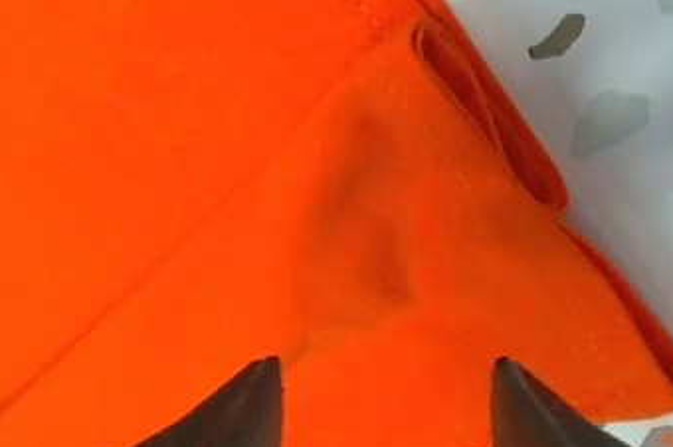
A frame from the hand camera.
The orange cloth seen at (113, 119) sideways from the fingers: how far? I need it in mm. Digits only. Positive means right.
-77
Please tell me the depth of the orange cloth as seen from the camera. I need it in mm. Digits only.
218
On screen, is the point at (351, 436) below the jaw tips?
yes
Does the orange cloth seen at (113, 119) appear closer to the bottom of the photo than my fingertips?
no
